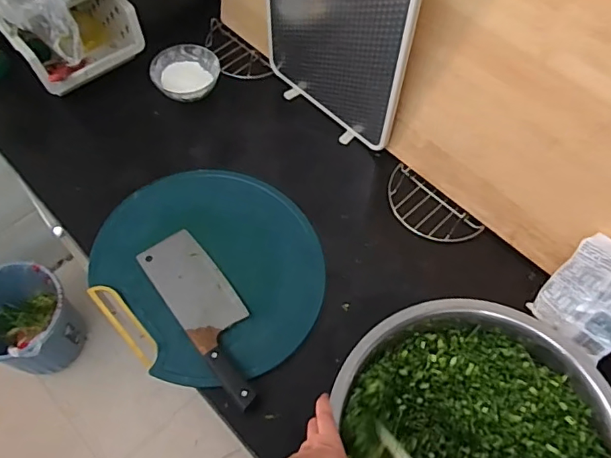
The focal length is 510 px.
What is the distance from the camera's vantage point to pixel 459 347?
66.8 cm

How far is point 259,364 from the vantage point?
706 mm

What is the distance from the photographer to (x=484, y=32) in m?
0.673

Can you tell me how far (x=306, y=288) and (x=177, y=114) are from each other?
0.530m

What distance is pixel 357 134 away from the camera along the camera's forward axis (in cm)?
92.6

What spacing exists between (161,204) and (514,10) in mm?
569

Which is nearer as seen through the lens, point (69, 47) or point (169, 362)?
point (169, 362)

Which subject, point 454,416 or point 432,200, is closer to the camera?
point 454,416

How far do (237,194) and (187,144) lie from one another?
1.227 ft

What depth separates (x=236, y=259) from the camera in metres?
0.779

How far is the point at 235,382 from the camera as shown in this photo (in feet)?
2.266

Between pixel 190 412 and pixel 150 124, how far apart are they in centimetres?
76.3

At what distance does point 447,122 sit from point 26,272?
1.180 metres

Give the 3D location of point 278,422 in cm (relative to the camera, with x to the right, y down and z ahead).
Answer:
(-3.5, 25.2, 66.3)

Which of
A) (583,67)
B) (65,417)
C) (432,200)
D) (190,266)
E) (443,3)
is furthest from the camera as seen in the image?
(65,417)

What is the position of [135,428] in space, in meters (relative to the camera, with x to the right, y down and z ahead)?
(-0.484, 0.570, 1.454)

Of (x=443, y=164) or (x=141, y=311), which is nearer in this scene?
(x=141, y=311)

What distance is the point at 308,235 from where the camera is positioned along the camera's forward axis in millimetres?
787

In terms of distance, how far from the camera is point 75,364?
149.7 centimetres

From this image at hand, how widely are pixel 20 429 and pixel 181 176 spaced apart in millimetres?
1019

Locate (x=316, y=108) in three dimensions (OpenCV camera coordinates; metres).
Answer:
(0.021, -0.221, 0.960)

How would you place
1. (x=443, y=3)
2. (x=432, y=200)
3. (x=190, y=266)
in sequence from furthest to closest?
(x=432, y=200)
(x=190, y=266)
(x=443, y=3)

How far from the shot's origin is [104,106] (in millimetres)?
1023
